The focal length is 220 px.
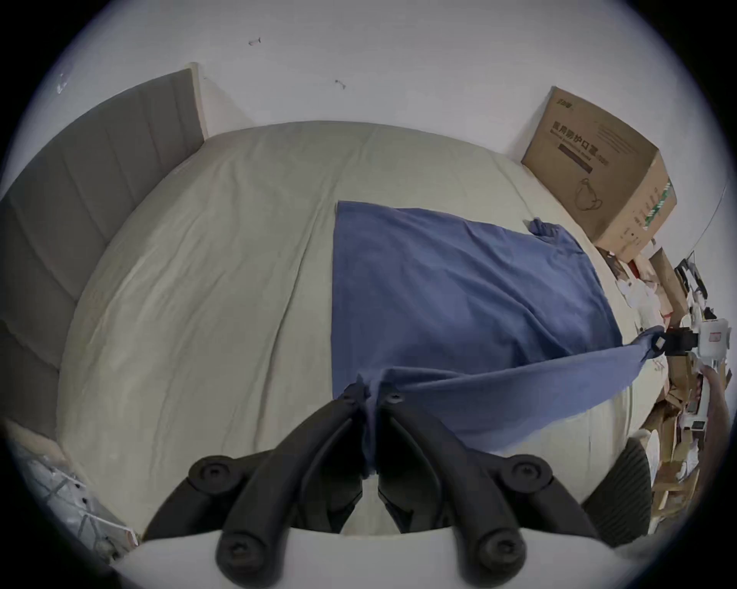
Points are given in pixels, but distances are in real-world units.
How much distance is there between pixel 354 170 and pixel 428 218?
21.0 cm

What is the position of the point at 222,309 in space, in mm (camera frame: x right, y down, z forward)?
(-177, 17, 225)

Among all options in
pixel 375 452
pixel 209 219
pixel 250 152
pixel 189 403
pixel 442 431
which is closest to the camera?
pixel 442 431

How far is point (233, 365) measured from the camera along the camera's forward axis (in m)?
0.194

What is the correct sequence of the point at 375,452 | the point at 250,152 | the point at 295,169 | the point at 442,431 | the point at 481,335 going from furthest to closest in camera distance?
1. the point at 250,152
2. the point at 295,169
3. the point at 481,335
4. the point at 375,452
5. the point at 442,431

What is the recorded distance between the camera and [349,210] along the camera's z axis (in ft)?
1.120

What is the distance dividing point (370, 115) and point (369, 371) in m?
0.933

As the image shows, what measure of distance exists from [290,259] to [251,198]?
0.192 metres

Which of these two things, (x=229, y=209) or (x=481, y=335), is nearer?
(x=481, y=335)

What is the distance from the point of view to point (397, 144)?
57.1 cm

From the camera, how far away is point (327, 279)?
26.5cm

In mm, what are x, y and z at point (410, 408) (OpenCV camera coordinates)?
(17, 46, 80)

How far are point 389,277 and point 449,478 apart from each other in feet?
0.792

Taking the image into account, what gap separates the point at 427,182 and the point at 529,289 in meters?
0.314

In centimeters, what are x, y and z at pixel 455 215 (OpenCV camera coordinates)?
(16.2, -14.9, 37.0)

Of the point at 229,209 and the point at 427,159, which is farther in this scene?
the point at 427,159

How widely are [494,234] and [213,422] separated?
505mm

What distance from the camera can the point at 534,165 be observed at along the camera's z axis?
0.733 m

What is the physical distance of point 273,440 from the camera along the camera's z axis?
0.162 meters

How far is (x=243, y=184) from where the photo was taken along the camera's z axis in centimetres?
37.5

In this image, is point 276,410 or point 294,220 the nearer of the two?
point 276,410

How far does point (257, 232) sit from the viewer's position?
0.299 meters

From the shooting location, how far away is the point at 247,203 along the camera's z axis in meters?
0.338
